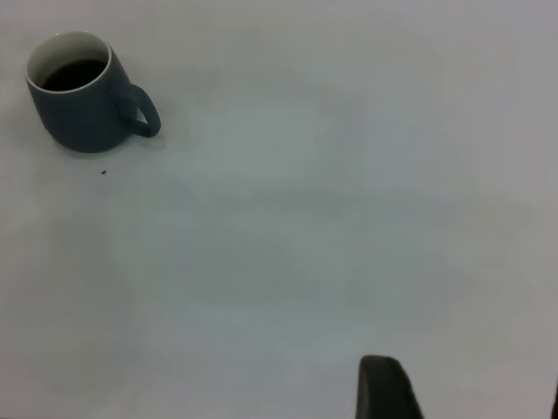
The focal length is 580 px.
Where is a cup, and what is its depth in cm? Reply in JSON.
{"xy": [87, 98], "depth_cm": 46.4}
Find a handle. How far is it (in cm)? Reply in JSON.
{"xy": [133, 95], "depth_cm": 48.4}
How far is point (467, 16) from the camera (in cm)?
59.4
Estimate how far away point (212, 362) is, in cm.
43.3
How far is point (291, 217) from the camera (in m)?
0.49
